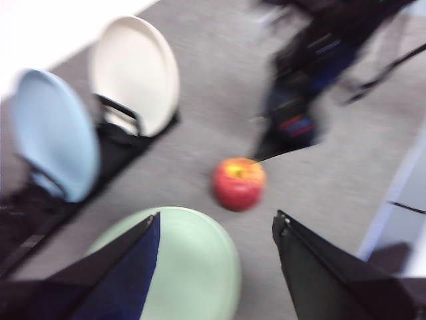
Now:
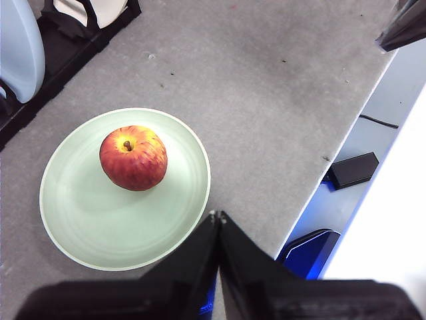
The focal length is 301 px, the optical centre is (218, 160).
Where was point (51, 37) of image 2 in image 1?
[103, 143]
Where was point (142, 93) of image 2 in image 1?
[177, 192]
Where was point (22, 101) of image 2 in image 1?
[71, 200]
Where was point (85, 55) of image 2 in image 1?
[130, 158]
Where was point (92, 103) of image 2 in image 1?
[132, 201]
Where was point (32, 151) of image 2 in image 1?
[73, 246]
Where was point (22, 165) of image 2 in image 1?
[62, 260]
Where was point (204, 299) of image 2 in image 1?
on the gripper
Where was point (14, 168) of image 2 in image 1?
[55, 262]
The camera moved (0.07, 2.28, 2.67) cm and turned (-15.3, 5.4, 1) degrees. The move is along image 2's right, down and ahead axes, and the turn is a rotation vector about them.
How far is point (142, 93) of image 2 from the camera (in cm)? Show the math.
Match in image 1: (177, 192)
Lens distortion: small
With the camera's turn undone = (177, 192) rotated by (15.3, -5.4, -1) degrees = (147, 112)
Parallax in y = 112 − 93 = 19 px
Pixels from centre = 112 − 160 = -48 px
Depth = (focal length × move down − pixels from centre × move ahead) ÷ parallax = (301 × 2.28 − (-48) × 2.67) ÷ 19 = (686.28 − (-128.16)) ÷ 19 = 814.44 ÷ 19 = 42.9 cm
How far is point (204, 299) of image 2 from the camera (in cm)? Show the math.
Match in image 1: it moves with the camera, so can't triangulate
Estimated depth ≈ 9.3 cm
